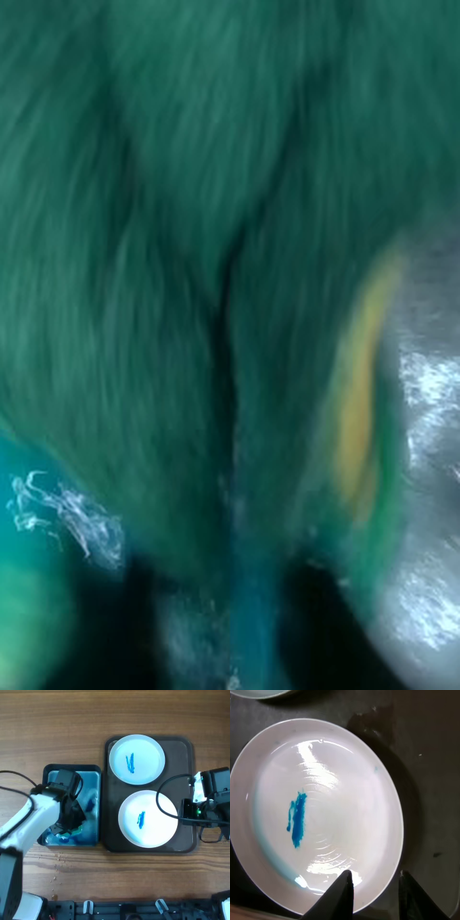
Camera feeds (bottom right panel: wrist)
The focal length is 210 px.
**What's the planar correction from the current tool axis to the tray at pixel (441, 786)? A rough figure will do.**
Right 5 centimeters, up 1 centimeter.

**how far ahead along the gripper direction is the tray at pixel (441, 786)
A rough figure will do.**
9 centimeters.

